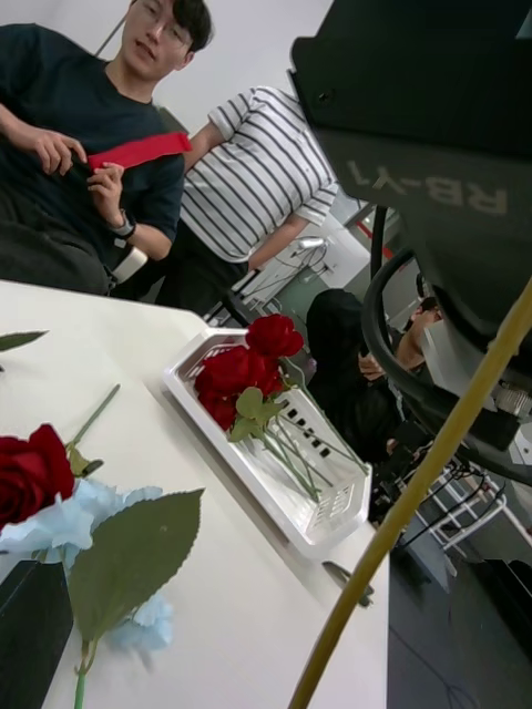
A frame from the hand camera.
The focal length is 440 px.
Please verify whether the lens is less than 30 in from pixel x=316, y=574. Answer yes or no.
yes
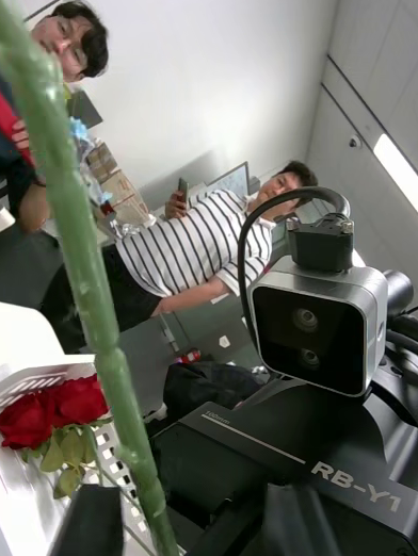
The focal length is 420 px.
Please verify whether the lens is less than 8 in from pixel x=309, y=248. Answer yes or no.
yes
